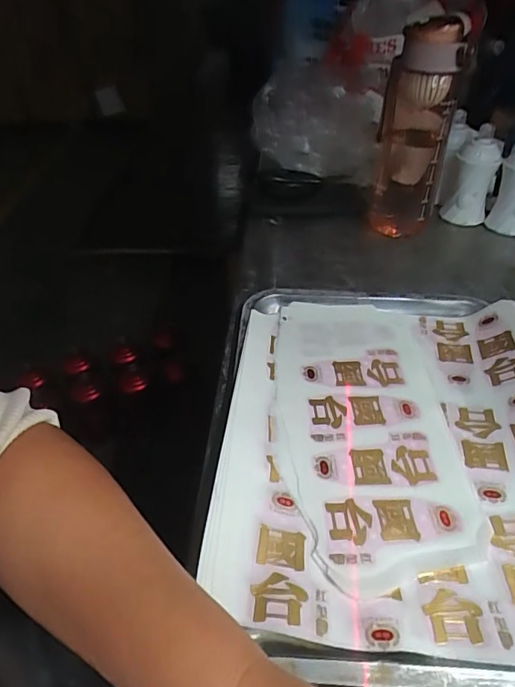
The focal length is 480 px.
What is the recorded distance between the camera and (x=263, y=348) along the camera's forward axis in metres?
0.448

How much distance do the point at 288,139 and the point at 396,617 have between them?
62.7 centimetres

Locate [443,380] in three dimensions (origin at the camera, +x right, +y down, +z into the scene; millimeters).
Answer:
(165, 33, 429)

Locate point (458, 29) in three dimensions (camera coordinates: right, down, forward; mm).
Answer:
(200, -312, 482)

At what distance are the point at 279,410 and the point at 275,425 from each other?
0.070ft

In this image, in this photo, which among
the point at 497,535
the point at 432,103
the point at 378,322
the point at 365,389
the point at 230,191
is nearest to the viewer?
the point at 497,535

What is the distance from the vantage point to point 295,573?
0.302 meters

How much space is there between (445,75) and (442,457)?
393mm

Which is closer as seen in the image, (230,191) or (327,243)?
(327,243)

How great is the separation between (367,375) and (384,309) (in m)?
0.096

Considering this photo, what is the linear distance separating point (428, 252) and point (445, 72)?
19.9cm

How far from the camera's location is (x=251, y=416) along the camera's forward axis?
1.257 ft

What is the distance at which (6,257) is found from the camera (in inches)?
67.30

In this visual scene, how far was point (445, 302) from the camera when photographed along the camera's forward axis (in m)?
0.494

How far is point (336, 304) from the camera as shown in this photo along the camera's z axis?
1.628ft

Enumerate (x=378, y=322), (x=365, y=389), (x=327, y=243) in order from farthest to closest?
(x=327, y=243) → (x=378, y=322) → (x=365, y=389)

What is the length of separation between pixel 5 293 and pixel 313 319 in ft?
4.993

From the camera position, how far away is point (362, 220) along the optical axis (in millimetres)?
652

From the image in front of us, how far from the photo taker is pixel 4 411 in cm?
28.0

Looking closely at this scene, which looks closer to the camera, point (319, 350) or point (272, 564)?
point (272, 564)

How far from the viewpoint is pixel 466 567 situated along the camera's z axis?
1.009 feet

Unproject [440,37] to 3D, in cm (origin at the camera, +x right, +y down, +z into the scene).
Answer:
(18.3, -30.4, 48.2)
